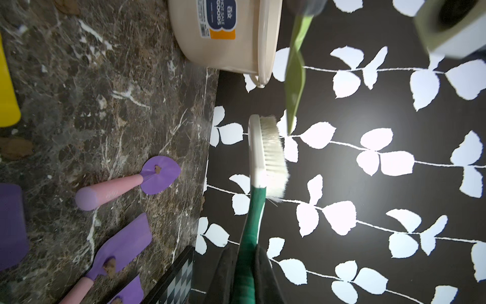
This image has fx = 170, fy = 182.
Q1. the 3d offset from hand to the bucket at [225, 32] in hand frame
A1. left by 2.7 cm; up by 13.1 cm; forward by 26.0 cm

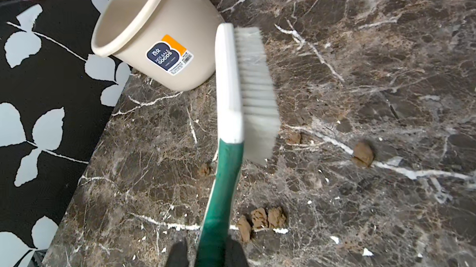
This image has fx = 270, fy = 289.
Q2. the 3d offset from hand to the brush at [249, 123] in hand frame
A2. right by 1.9 cm; up by 2.6 cm; forward by 3.7 cm

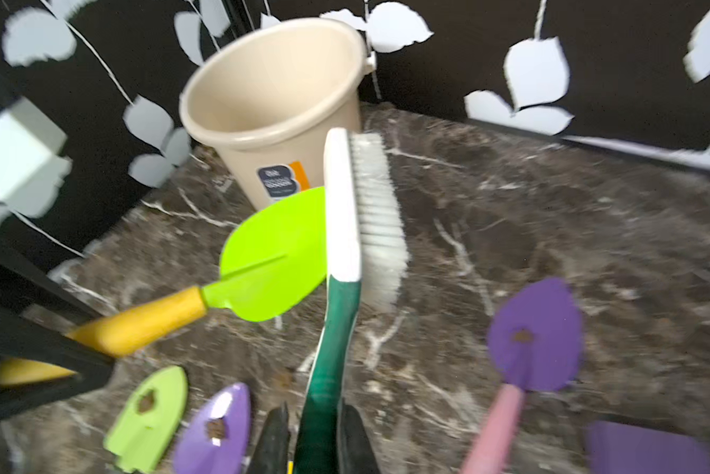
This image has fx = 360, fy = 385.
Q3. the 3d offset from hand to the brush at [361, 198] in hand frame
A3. right by 2.0 cm; up by 3.2 cm; forward by 6.6 cm

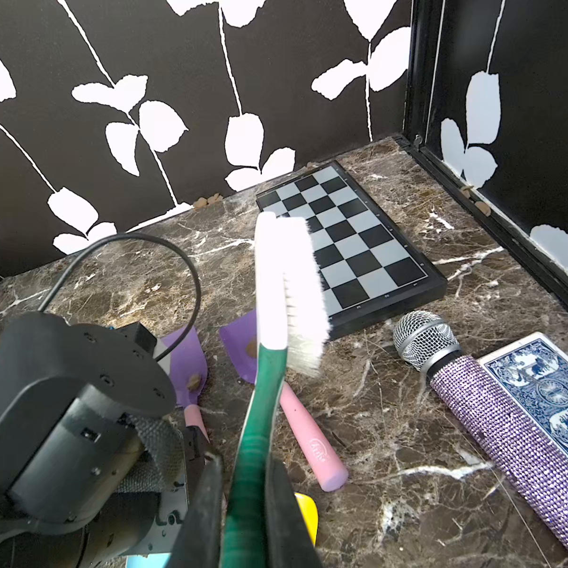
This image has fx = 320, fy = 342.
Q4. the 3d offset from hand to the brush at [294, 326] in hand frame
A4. right by 2.0 cm; up by 2.1 cm; forward by 4.3 cm

